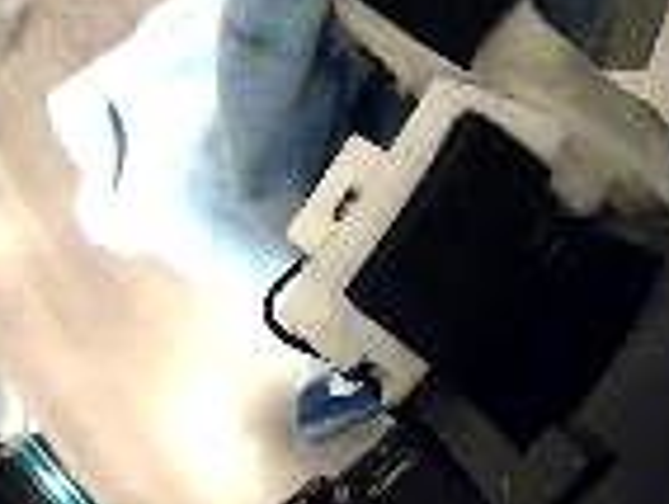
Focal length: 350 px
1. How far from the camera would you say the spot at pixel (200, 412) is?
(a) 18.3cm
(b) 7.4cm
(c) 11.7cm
a
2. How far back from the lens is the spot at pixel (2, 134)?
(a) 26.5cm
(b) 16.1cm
b
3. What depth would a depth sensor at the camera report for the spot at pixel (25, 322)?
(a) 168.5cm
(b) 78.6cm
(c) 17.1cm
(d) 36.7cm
c
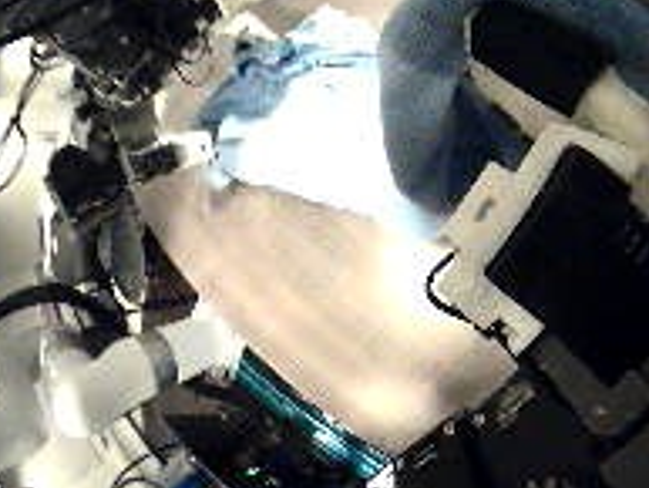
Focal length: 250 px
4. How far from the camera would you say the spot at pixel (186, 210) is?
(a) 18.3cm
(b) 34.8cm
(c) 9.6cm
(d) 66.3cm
b
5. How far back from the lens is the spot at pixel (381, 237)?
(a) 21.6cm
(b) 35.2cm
a
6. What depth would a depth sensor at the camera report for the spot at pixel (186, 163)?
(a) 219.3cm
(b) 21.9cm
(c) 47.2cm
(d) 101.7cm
b
